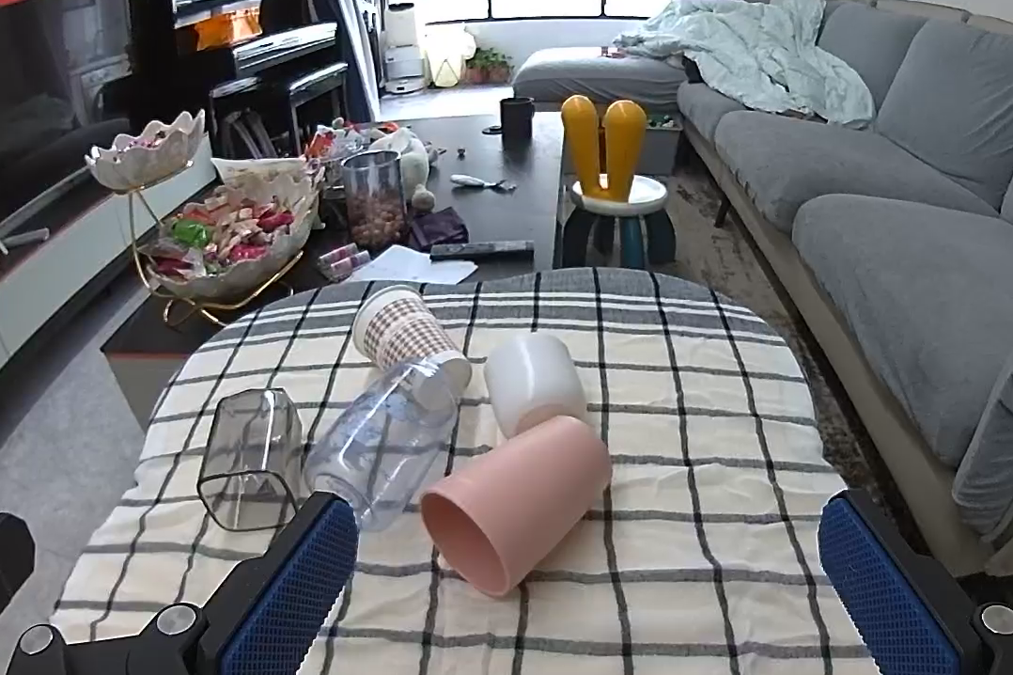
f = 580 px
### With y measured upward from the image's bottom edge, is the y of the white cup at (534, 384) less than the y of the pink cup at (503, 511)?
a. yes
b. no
b.

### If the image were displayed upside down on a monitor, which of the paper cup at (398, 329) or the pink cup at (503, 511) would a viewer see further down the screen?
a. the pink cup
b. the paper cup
b.

